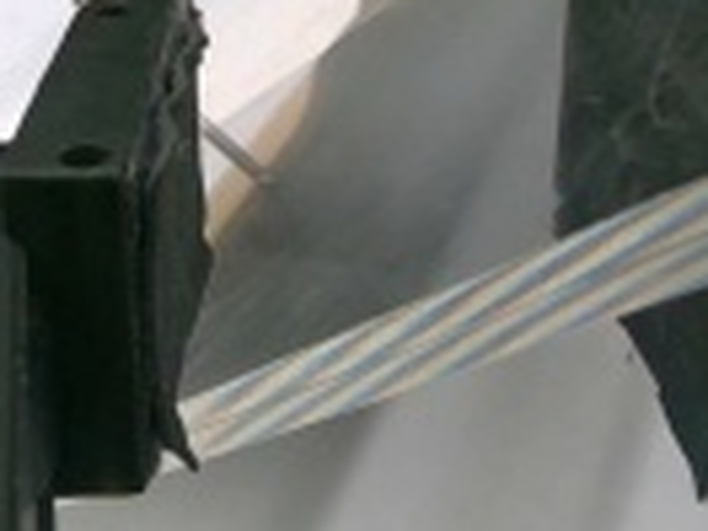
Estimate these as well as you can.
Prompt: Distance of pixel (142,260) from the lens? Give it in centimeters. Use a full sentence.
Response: From the lens, pixel (142,260) is about 8.8cm away.

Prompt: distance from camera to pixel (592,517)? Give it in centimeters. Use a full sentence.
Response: Seen from the camera, pixel (592,517) lies at a depth of 24.8cm.

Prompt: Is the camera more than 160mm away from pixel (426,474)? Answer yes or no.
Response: Yes

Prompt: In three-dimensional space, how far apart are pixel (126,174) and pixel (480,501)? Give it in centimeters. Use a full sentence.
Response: The estimated distance from pixel (480,501) to pixel (126,174) is 18.5cm.

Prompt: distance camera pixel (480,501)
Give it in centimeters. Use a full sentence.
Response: Pixel (480,501) appears at a camera distance of 25.6cm.

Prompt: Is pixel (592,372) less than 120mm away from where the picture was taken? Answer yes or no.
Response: No

